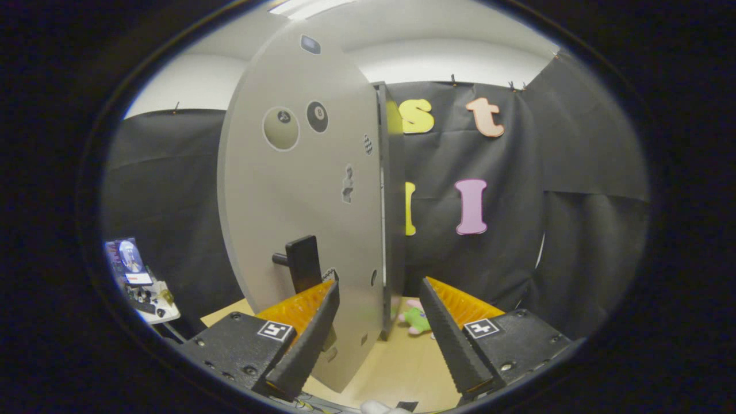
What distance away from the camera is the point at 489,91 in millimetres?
666

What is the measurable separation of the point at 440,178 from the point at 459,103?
19.70 inches

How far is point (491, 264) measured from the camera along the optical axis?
2.740 ft

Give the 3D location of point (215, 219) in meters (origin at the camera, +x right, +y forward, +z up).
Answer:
(-1.009, 0.894, -0.036)

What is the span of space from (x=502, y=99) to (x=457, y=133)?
1.378ft

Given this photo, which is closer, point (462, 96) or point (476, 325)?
point (476, 325)

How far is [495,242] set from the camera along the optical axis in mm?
814

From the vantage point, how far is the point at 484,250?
837 millimetres

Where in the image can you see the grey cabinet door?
(275, 195)

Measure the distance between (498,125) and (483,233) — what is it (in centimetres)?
65.5

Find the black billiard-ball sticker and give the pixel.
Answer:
[317,117]

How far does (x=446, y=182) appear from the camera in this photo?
84.1 centimetres

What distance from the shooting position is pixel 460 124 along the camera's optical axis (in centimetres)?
76.9

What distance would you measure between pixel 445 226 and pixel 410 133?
1.822ft

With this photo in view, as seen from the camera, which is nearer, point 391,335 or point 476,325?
point 476,325

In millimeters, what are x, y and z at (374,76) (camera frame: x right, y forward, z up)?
(3, 855, 970)

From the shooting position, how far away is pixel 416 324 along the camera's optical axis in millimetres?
559

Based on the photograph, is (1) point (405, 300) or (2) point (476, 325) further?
(1) point (405, 300)

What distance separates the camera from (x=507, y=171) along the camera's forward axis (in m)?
0.739
